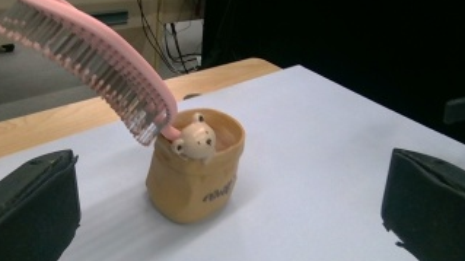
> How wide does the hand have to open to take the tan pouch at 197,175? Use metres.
0.074 metres.
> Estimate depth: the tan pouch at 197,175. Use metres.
0.251 metres.
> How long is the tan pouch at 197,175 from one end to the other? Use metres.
0.106 metres.
